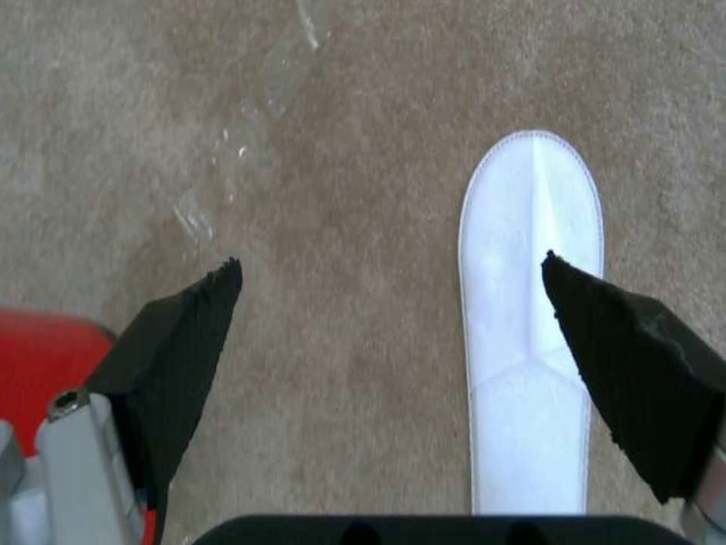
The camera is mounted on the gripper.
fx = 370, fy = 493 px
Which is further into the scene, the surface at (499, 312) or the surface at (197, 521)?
the surface at (197, 521)
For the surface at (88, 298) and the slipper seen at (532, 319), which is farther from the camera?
the surface at (88, 298)
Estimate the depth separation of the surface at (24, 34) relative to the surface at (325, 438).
8.6 cm
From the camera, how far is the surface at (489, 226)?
31.8 cm
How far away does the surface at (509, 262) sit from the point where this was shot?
31.2 cm
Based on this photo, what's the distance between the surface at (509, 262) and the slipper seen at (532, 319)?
4.0 cm
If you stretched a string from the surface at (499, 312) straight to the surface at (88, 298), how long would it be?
41.8 cm
